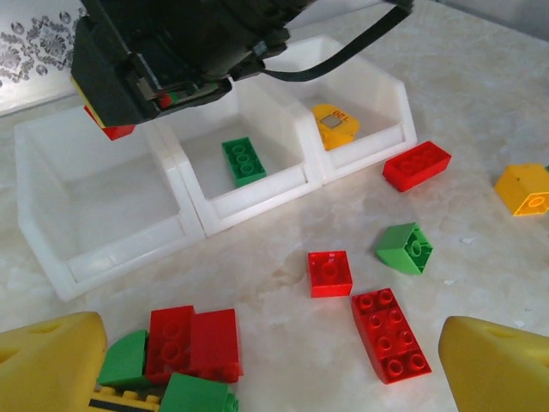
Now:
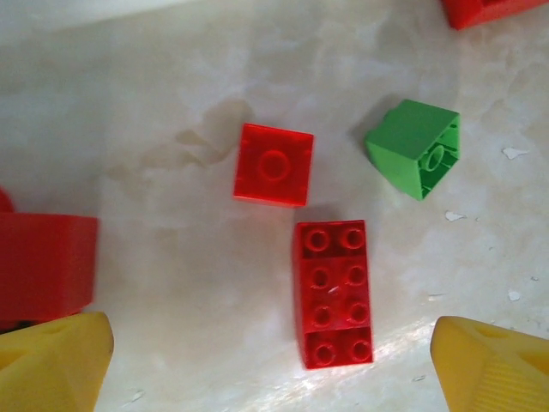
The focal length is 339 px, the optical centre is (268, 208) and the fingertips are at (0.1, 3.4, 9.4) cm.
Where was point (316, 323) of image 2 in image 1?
[382, 348]
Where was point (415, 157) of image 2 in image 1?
[402, 246]
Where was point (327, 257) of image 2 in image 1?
[376, 311]
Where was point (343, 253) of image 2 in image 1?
[384, 307]
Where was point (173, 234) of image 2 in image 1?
[282, 326]
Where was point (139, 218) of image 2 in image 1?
[261, 320]
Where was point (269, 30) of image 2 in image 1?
[307, 215]
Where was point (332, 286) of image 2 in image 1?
[384, 325]
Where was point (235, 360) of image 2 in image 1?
[341, 401]
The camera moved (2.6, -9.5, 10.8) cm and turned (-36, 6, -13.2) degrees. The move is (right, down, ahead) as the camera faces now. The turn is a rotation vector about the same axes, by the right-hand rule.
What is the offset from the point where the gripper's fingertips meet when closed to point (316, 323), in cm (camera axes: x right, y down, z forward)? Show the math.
Match in image 1: (382, 348)
Lens distortion: small
With the camera's turn undone = (382, 348) rotated by (36, -6, 13.2) degrees = (329, 144)
Disparity in y = 144 - 323 = -179 px
Pixels from centre = 144 - 208 = -64 px
Depth = (focal length · move down - pixels from centre · move ahead) / disparity = (339 · (-9.5) - (-64) · 10.8) / (-179) = (-3220.5 - (-691.2)) / (-179) = -2529.3 / (-179) = 14.1 cm
Right of the camera = (x - centre x) · depth / focal length = (316 - 268) · 14.1 / 339 = 2.0 cm
Down from the camera = (y - centre y) · depth / focal length = (323 - 208) · 14.1 / 339 = 4.8 cm
From the fingertips = (right, down, depth) - fingertips = (2.0, 4.8, 14.1) - (0.1, 3.4, 9.4) = (1.9, 1.4, 4.7) cm
Would closing now pinch that exact spot? no
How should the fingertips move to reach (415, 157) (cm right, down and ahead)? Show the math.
Match in image 1: (402, 246)
Lens distortion: small
With the camera's turn undone = (402, 246) rotated by (36, -6, 13.2) degrees = (387, 51)
Disparity in y = 51 - 157 = -106 px
Pixels from centre = 51 - 208 = -157 px
Depth = (focal length · move down - pixels from centre · move ahead) / disparity = (339 · (-9.5) - (-157) · 10.8) / (-106) = (-3220.5 - (-1695.6)) / (-106) = -1524.9 / (-106) = 14.4 cm
Right of the camera = (x - centre x) · depth / focal length = (415 - 268) · 14.4 / 339 = 6.2 cm
Down from the camera = (y - centre y) · depth / focal length = (157 - 208) · 14.4 / 339 = -2.2 cm
From the fingertips = (right, down, depth) - fingertips = (6.2, -2.2, 14.4) - (0.1, 3.4, 9.4) = (6.1, -5.6, 5.0) cm
Would closing now pinch that exact spot? no
